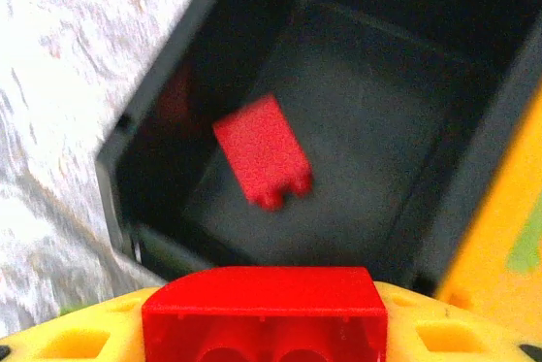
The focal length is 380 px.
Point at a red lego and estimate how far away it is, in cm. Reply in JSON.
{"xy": [265, 326], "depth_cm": 7.4}
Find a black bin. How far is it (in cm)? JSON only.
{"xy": [190, 74], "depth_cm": 14.9}
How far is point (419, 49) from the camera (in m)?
0.199
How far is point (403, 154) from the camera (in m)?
0.191
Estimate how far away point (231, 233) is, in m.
0.199
